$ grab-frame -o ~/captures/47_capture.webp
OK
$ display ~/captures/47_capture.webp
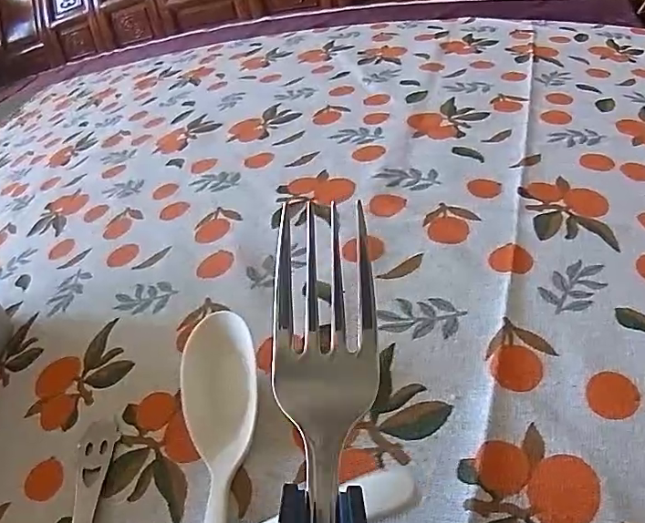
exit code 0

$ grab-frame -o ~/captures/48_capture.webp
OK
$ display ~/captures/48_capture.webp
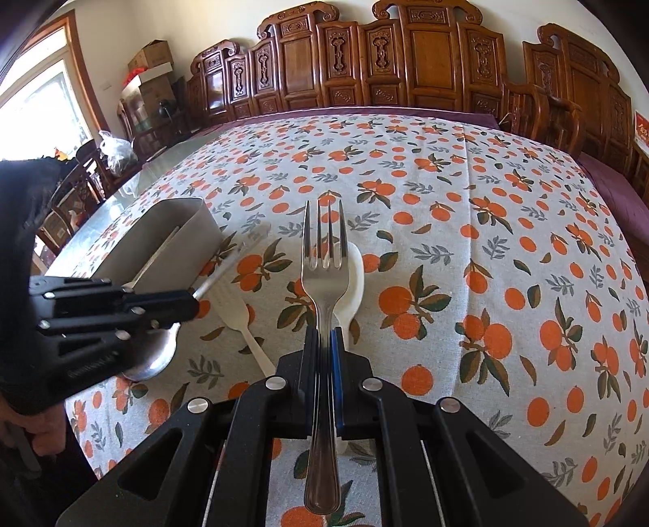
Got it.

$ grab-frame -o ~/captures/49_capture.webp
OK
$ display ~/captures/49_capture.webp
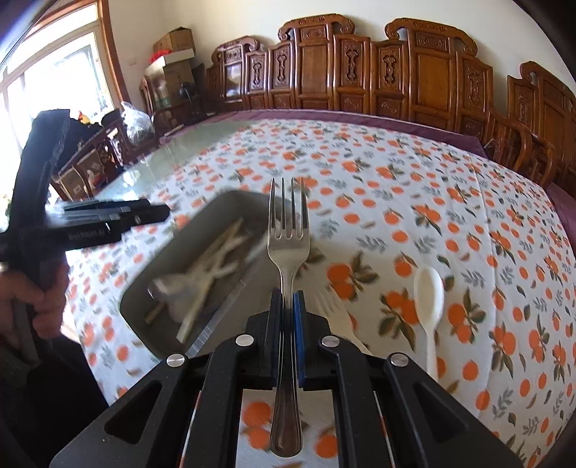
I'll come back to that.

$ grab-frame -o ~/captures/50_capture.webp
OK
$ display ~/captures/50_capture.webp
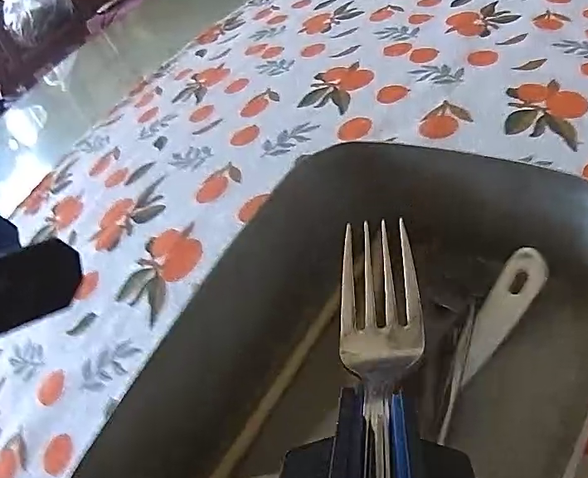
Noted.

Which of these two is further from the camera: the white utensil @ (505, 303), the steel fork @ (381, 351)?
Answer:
The white utensil.
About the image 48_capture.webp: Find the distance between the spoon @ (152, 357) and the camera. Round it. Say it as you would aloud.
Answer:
Fourteen centimetres.
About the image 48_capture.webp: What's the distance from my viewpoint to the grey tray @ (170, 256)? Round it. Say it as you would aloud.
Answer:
Twenty centimetres.
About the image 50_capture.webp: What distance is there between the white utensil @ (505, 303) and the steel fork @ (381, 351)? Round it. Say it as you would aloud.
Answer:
Six centimetres.
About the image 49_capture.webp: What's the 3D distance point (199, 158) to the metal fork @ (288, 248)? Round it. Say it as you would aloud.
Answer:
Fifty-three centimetres.
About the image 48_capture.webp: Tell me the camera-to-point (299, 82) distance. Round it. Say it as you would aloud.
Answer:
One hundred seven centimetres.
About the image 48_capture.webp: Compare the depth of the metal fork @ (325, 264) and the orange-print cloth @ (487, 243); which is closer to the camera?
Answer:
The metal fork.
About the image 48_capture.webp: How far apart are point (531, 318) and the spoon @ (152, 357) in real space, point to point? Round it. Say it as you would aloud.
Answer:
Twenty-eight centimetres.
